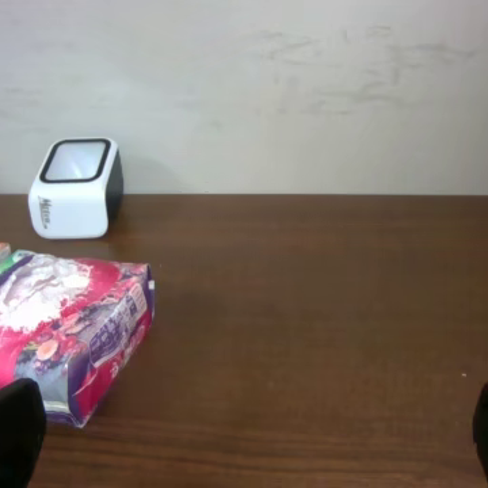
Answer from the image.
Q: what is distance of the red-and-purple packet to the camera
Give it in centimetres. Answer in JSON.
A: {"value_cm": 29.4}
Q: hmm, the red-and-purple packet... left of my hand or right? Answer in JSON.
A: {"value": "left"}
